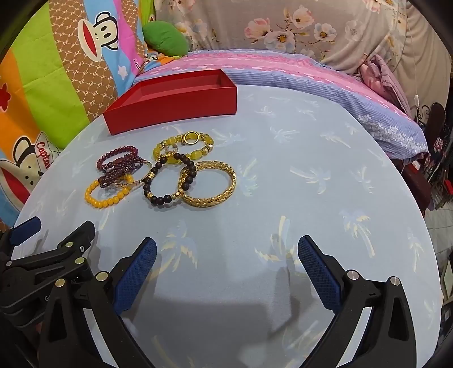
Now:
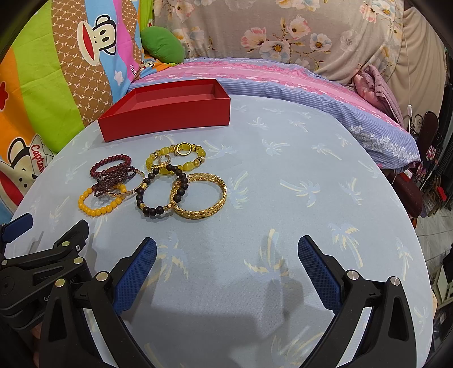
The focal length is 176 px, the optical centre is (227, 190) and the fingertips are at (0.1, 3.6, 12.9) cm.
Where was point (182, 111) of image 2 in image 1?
[188, 101]
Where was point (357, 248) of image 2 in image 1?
[368, 237]
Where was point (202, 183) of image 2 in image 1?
[211, 171]
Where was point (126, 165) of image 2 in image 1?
[133, 155]
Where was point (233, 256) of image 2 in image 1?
[243, 244]
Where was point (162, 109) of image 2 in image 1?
[168, 100]
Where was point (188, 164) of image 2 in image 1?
[196, 152]
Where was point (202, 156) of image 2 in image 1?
[209, 144]
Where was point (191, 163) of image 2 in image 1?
[199, 151]
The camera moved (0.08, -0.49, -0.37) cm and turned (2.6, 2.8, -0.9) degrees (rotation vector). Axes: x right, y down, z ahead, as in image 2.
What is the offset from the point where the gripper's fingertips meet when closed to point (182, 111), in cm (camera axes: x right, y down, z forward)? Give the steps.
In image 1: (188, 101)
Lens distortion: too large to triangulate
Estimated depth ~ 26.1 cm
Right of the camera ~ -7.4 cm
Down from the camera ~ -13.0 cm
Offset = (right, down, depth) - fingertips = (-7.4, -13.0, 26.1) - (0.1, 3.6, 12.9) = (-7.5, -16.6, 13.2) cm
Between the fingers? no
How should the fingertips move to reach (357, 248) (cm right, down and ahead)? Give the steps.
In image 1: (368, 237)
Lens distortion: too large to triangulate
Estimated depth ~ 13.6 cm
Right of the camera ~ 13.3 cm
Down from the camera ~ 5.9 cm
Offset = (right, down, depth) - fingertips = (13.3, 5.9, 13.6) - (0.1, 3.6, 12.9) = (13.2, 2.3, 0.7) cm
Between the fingers? no
